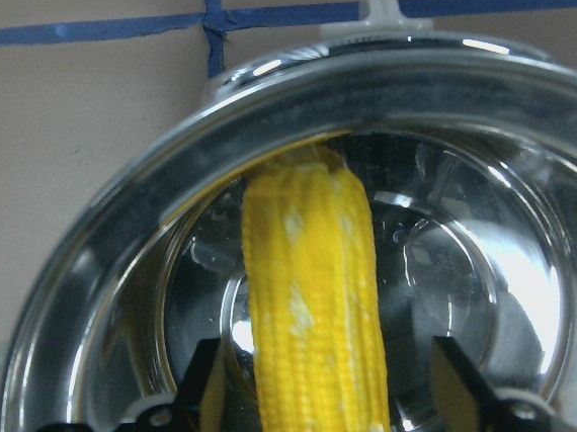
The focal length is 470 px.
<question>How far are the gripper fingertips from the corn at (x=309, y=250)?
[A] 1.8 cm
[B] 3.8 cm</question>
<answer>B</answer>
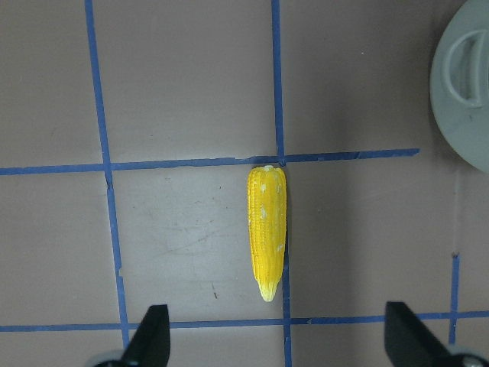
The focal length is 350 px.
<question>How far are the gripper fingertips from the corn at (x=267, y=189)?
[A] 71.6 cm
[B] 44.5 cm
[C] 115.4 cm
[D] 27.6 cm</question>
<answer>D</answer>
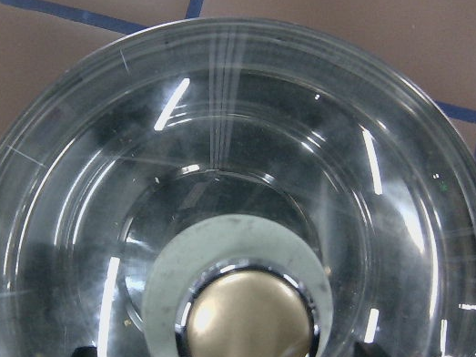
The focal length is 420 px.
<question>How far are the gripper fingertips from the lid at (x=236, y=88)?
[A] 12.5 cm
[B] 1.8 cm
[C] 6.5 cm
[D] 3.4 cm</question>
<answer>A</answer>
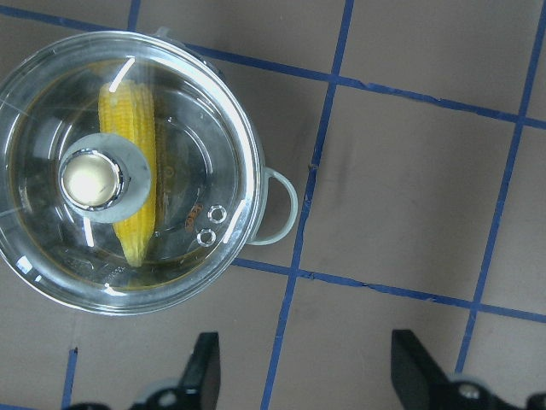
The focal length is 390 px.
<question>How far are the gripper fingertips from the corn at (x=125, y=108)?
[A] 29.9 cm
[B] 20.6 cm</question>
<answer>A</answer>
